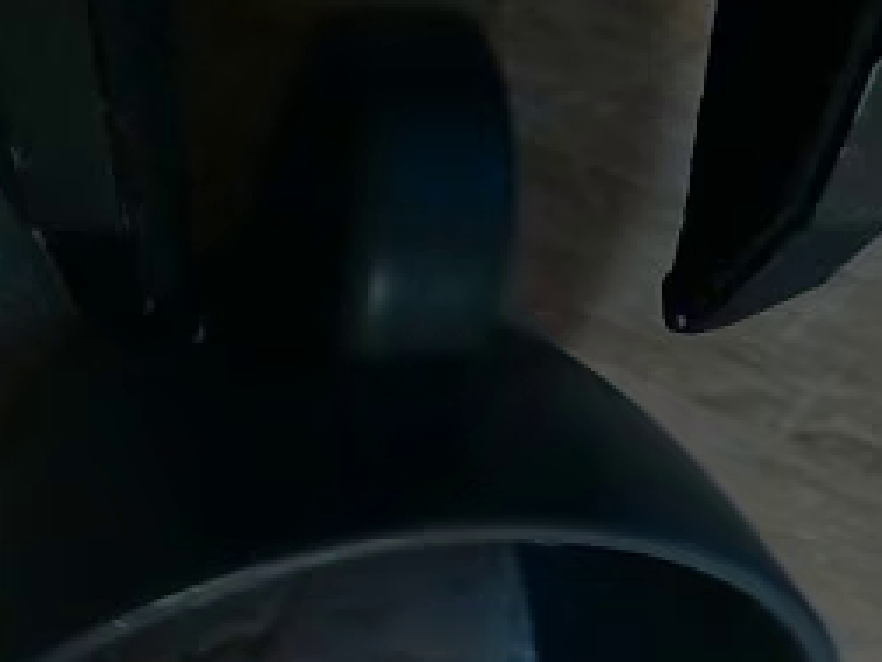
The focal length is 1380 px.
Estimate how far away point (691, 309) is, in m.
0.101
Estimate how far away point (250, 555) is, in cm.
8.9
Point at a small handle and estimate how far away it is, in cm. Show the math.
Position in the image: (376, 239)
Edge pixels: (362, 12), (362, 355)
Size in the image = 355 - 12 = 343 px
Physical size ≈ 2.5 cm
Distance = focal length · physical size / size in the image = 1380 · 2.5 / 343 = 10.1 cm
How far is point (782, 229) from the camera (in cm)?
8.5
